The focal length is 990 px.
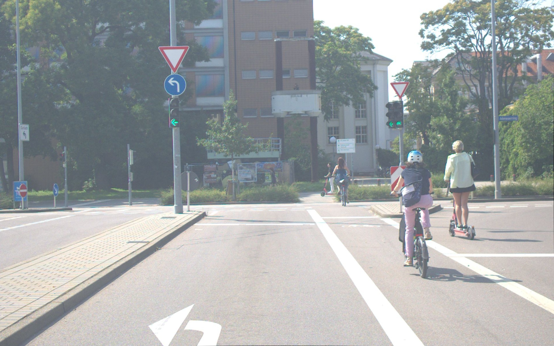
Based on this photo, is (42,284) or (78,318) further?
(42,284)

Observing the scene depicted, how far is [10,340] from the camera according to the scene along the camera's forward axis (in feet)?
25.7

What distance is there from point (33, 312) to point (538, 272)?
737 centimetres

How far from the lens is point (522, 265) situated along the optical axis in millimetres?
14565

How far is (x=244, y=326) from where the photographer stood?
9.19 metres

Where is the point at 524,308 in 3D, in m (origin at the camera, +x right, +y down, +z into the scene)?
(2.56, 1.42, 10.14)

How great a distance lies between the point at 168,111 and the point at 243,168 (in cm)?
1267

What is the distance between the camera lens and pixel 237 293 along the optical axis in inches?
449

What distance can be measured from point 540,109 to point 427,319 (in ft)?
166

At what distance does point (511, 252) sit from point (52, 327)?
9.78 metres

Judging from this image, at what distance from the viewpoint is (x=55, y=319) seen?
9115 mm

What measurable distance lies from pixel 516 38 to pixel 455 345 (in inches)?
2899

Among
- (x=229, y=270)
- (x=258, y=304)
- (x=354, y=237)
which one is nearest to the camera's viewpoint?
(x=258, y=304)

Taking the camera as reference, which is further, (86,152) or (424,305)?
(86,152)

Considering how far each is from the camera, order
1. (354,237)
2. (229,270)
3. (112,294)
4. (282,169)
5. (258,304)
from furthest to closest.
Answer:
(282,169) > (354,237) > (229,270) > (112,294) > (258,304)

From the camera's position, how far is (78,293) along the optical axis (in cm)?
1054

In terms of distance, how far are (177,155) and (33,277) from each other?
60.8m

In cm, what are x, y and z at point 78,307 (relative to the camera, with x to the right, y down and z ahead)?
(-199, 139, 1001)

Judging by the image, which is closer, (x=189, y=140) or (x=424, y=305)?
(x=424, y=305)

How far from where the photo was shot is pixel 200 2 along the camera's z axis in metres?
68.4

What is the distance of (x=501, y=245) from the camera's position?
708 inches

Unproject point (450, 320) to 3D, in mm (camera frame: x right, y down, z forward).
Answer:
(1674, 1433, 9443)

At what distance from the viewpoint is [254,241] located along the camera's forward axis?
61.3ft
